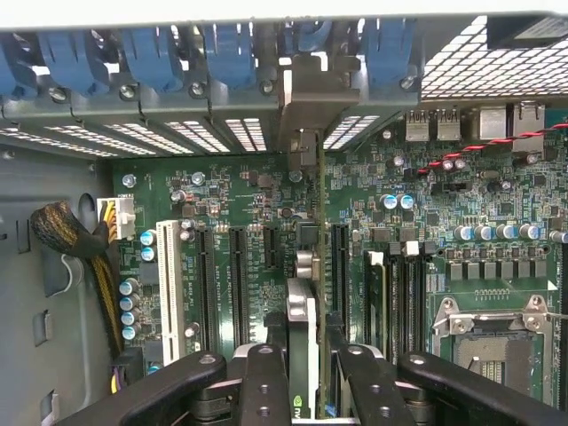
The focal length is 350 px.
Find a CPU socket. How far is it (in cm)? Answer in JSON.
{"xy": [493, 325], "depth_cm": 21.5}
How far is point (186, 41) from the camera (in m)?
0.096
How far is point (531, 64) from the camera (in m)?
0.130
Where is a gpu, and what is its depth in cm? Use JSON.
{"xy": [303, 310], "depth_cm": 13.5}
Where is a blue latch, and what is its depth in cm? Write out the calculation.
Pixel: (230, 52)
Edge pixels: (207, 58), (252, 53)
Apparent size = sqrt((252 - 207)^2 + (58 - 53)^2) = 45 px
True size: about 1.1 cm
Distance = focal length * true size / apparent size = 350 * 1.1 / 45 = 8.6 cm
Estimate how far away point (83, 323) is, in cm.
18.7
